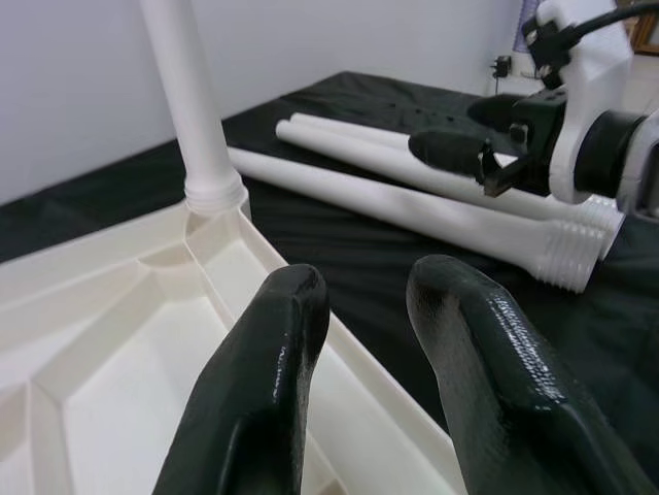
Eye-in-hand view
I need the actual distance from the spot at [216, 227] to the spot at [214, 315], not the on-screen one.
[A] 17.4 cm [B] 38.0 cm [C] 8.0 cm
C
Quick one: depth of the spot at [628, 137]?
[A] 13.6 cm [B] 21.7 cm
B
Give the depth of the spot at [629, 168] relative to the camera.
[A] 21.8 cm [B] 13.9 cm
A
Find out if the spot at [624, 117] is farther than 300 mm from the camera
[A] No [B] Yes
A
